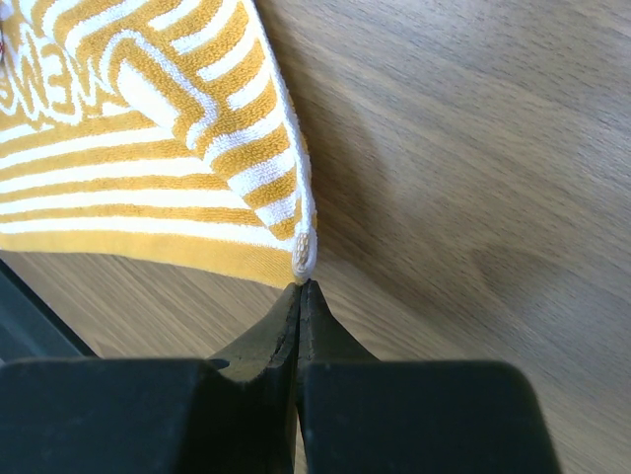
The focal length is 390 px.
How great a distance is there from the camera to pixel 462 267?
147 mm

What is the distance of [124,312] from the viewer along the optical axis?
0.274 meters

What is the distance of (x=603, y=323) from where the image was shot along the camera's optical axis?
13.1cm

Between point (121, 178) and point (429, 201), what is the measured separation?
0.551 ft

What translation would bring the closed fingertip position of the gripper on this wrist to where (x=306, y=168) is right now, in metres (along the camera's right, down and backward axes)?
(0.001, -0.047, -0.003)

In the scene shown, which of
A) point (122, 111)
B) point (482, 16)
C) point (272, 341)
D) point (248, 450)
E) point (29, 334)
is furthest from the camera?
point (29, 334)

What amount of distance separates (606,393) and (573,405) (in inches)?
0.49

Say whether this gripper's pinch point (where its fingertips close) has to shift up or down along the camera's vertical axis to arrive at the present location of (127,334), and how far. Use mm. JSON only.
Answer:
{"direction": "down", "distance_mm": 49}

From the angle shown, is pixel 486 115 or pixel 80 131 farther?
pixel 80 131

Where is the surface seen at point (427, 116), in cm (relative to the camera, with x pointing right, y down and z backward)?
(3.8, -4.3, -13.6)

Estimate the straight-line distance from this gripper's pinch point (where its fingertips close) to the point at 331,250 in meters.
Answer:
0.030

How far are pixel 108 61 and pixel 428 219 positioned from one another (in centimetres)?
14.8

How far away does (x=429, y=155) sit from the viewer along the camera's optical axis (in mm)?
140

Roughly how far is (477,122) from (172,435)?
0.427ft

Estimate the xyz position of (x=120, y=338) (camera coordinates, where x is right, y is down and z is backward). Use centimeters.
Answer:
(-14.7, 7.3, -28.9)

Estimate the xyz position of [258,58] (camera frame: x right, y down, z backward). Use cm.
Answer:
(-2.3, -7.1, -15.2)

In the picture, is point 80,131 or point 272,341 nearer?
point 272,341

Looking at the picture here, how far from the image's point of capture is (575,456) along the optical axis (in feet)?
0.494

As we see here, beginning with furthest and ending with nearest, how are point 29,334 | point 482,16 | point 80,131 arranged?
point 29,334
point 80,131
point 482,16

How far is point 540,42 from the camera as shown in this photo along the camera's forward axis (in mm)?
114

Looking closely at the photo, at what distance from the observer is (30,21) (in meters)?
0.213

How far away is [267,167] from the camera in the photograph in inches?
6.28

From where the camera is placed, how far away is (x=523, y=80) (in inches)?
4.69

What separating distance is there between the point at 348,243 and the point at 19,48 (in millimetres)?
226

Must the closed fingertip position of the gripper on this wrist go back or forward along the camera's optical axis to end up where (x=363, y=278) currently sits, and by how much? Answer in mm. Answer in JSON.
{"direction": "forward", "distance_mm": 21}
